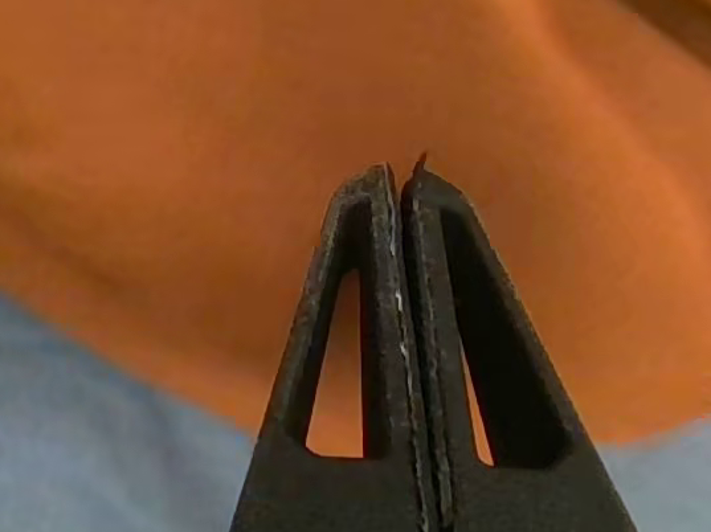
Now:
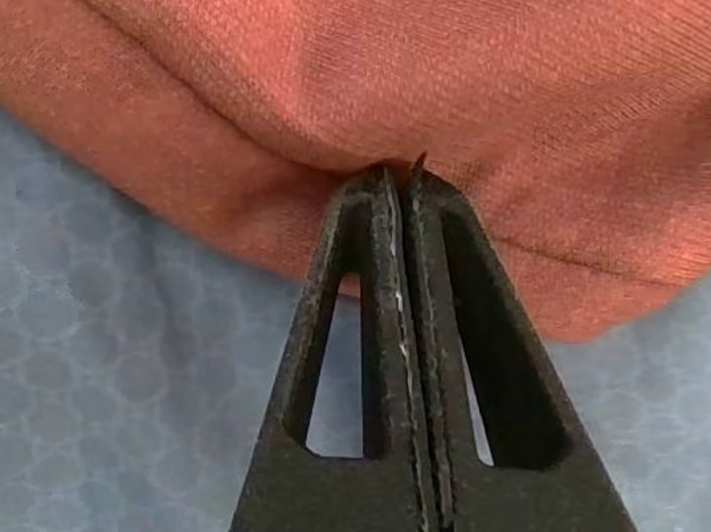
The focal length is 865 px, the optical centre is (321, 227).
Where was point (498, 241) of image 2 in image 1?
hidden
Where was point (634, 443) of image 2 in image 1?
hidden
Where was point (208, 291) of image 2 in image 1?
[199, 418]
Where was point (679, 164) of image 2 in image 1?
[581, 318]
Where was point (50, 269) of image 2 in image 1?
[71, 406]
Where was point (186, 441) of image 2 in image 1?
out of view
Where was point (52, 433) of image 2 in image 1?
out of view
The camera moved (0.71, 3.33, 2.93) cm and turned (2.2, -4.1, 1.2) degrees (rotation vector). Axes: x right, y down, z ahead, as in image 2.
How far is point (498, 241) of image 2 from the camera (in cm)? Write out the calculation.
In image 1: hidden, so can't triangulate
Depth by eye: about 13.5 cm
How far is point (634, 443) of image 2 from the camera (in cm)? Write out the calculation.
In image 1: hidden, so can't triangulate
Depth by eye: about 15.7 cm
